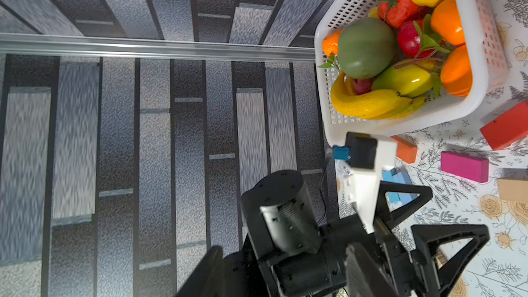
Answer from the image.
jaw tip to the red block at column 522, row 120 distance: 33.9 centimeters
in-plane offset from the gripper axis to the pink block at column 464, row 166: Right: 25.3 centimeters and down: 13.3 centimeters
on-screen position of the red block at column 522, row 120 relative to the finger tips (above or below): Above
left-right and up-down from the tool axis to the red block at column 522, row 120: Right: 27.2 centimeters and down: 4.8 centimeters
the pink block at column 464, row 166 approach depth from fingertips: 22.9 centimeters
